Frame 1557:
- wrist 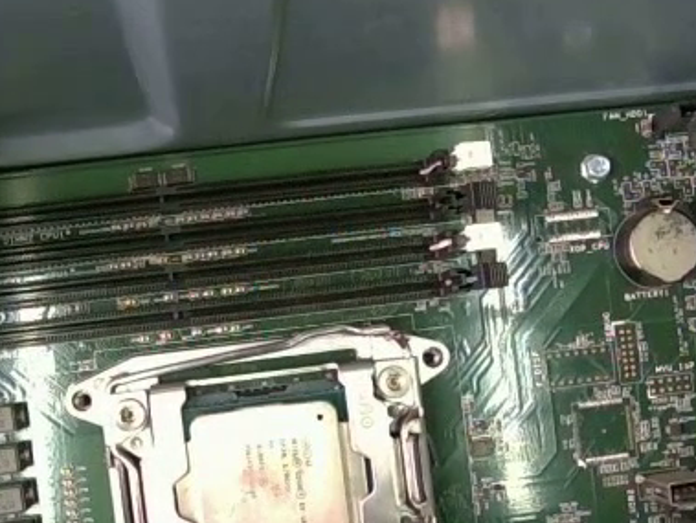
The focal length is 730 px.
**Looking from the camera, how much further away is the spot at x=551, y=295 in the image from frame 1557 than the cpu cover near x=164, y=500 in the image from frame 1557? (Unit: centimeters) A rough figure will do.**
3

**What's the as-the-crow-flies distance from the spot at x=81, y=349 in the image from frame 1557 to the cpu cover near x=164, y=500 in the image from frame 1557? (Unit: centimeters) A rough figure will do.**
5

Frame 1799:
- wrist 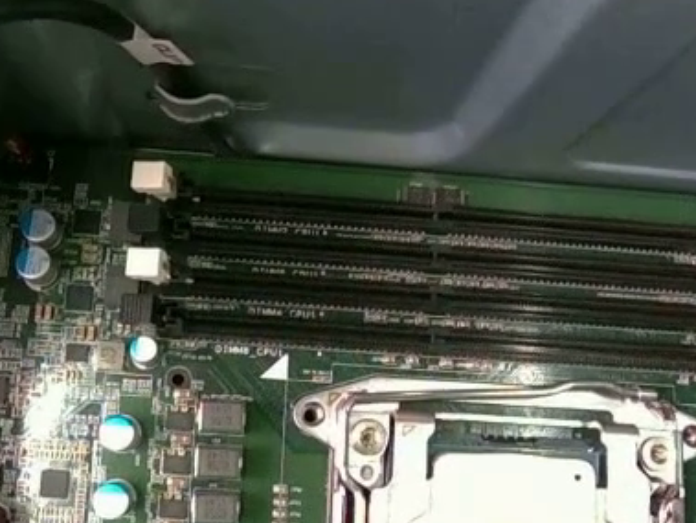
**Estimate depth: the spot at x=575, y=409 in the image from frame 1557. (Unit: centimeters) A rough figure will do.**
20

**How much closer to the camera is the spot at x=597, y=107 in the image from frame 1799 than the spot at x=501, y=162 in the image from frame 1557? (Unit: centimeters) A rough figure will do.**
5

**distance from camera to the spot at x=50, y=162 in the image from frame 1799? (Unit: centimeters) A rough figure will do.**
18

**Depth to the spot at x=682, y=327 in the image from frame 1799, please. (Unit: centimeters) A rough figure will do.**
19

